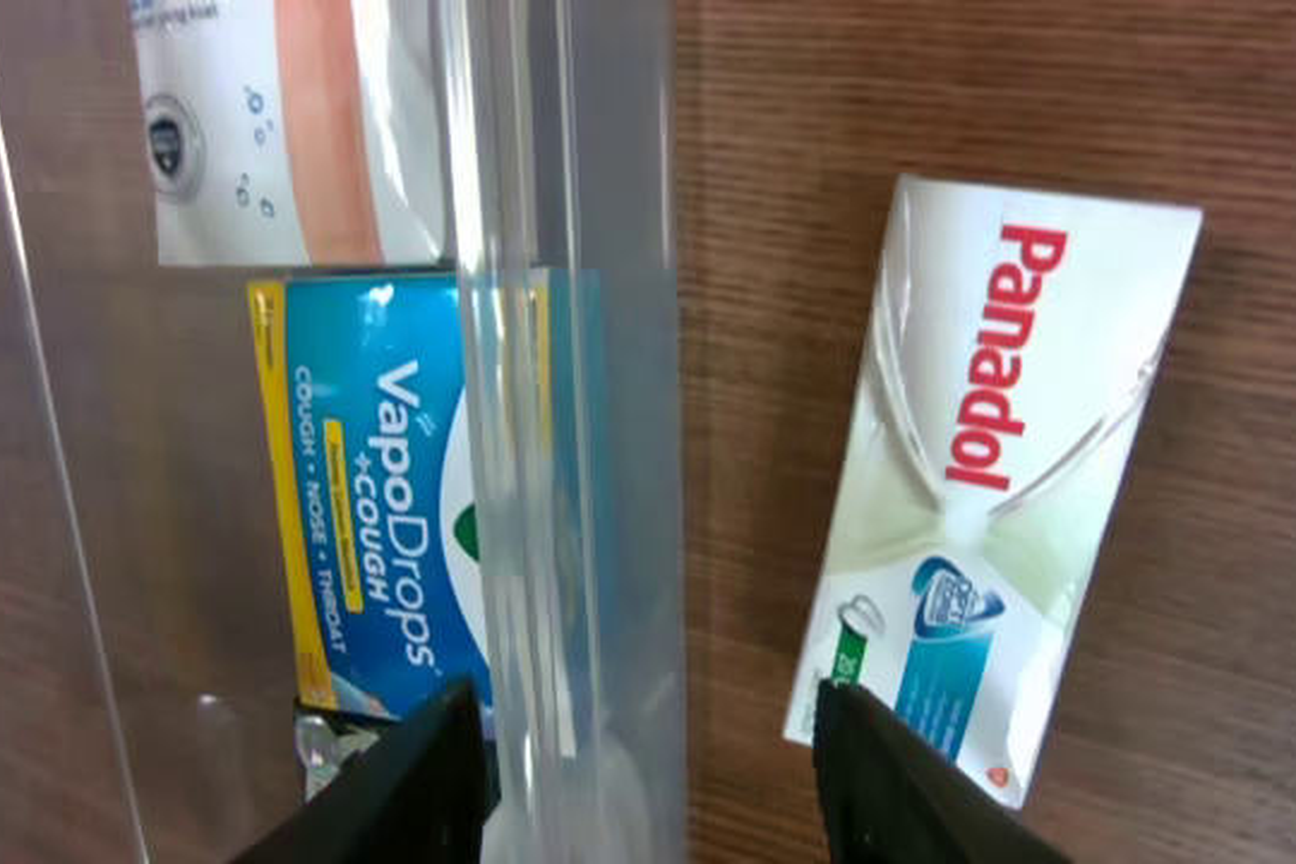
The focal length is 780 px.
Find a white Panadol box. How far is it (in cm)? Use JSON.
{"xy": [1030, 277], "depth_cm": 13.5}
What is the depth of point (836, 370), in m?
0.175
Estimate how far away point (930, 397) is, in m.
0.144
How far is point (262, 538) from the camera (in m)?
0.238
